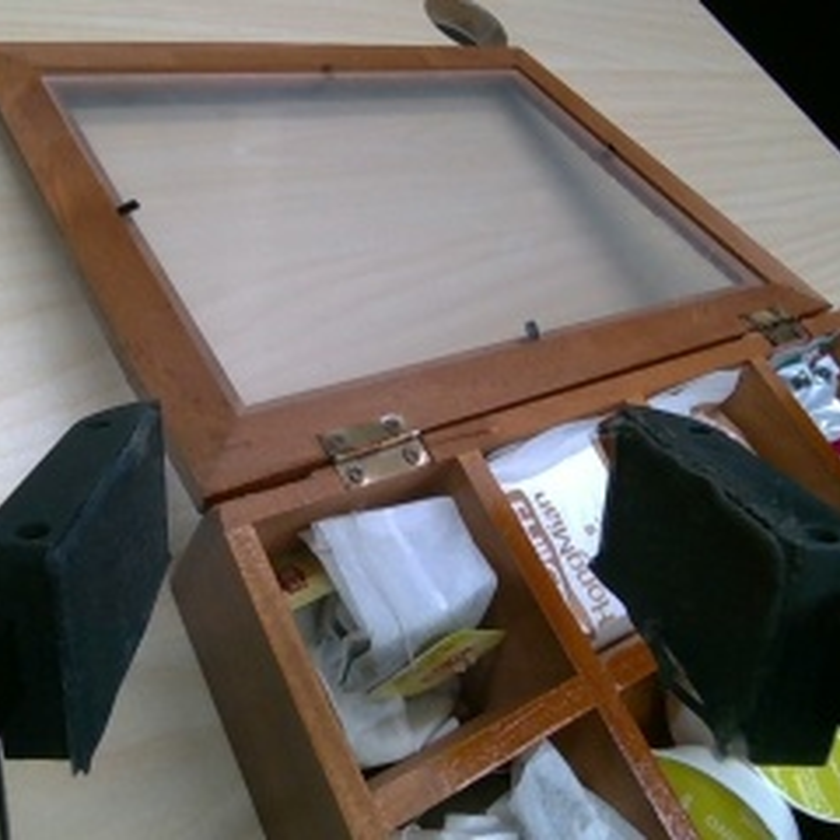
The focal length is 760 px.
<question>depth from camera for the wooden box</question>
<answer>304 millimetres</answer>
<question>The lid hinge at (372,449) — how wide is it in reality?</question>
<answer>14 millimetres</answer>
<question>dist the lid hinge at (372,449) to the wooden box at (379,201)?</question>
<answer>158 millimetres</answer>
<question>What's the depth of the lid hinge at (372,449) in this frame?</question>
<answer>178 millimetres</answer>
